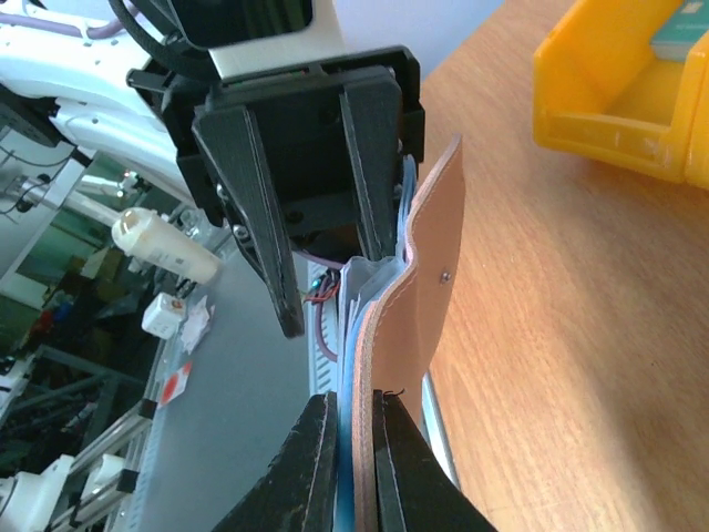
### Can you tell how far pixel (606, 172) is from the camera, in centimeters? Reply in plain English.
It's 31 centimetres away.

### closer to camera: pixel (470, 388) or pixel (189, 472)? Reply in plain English.
Pixel (470, 388) is closer.

### What's the spatial distance between pixel (663, 159) and pixel (189, 472), in centimeters? Reply in plain English.
It comes to 57 centimetres.

### What distance separates pixel (663, 159) from the camera, in centimeters? Reply in plain English.
It's about 24 centimetres away.

### How far would I have to move to get from pixel (606, 172) to pixel (207, 346) in a straight line, in centimeters? Reply in plain English.
About 59 centimetres.

### Give the range difference of pixel (207, 346) relative to pixel (638, 436). Answer in centimeters. Reply in plain English.
46 centimetres behind.

